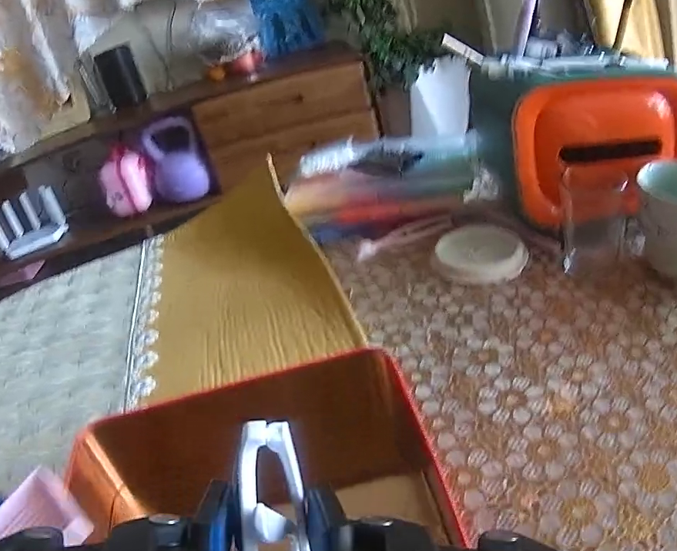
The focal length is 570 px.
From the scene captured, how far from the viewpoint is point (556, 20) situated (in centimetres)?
142.2

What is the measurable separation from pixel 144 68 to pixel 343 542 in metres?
1.99

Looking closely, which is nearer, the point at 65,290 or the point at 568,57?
the point at 568,57

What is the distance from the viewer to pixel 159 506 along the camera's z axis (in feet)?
1.05

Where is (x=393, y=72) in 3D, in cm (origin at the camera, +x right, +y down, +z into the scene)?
(16.5, -57.7, 155.4)

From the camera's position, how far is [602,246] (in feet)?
1.42

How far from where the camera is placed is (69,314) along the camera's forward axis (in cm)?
56.2

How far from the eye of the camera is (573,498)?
0.27 metres

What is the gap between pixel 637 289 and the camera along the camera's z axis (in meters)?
0.40

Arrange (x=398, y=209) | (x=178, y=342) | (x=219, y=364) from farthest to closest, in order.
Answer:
(x=398, y=209) → (x=178, y=342) → (x=219, y=364)

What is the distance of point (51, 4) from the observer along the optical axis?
5.020ft

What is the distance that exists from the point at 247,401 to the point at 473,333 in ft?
0.58

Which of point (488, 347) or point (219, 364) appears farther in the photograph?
point (219, 364)

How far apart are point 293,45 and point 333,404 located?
171.2cm

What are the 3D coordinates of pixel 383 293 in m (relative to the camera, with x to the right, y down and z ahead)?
(0.037, 0.014, 0.470)

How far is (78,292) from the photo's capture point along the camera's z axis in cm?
60.0

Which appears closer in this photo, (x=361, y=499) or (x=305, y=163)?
(x=361, y=499)

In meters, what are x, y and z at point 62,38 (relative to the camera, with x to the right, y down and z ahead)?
(-0.851, -0.795, 1.585)

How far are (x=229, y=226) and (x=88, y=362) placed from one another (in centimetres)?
21.7

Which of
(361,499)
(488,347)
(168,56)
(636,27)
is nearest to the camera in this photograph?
(361,499)

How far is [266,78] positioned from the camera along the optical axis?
1.58 metres

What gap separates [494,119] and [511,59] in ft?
0.19

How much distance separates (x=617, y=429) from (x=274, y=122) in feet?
4.77
